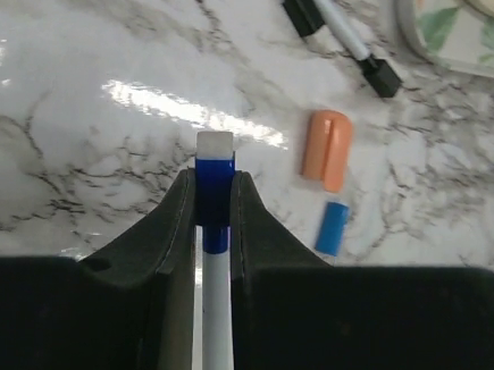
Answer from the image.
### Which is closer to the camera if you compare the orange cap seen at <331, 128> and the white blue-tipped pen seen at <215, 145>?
The white blue-tipped pen

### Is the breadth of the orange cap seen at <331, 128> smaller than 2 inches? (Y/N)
Y

